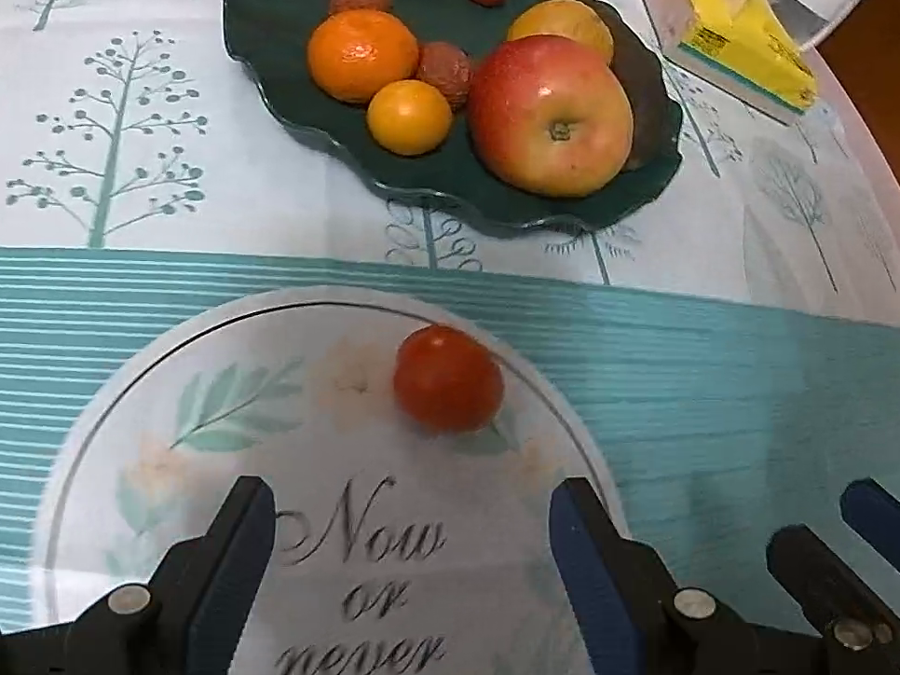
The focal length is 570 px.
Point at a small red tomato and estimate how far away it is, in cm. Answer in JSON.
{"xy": [447, 377], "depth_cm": 17.6}
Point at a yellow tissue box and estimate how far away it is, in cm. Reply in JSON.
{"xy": [735, 31], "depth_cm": 31.3}
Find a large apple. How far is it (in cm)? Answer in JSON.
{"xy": [550, 113], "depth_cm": 20.0}
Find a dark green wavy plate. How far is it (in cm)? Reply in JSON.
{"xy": [650, 178], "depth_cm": 24.6}
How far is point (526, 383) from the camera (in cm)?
21.1
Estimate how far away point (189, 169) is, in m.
0.209
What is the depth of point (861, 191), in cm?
38.6
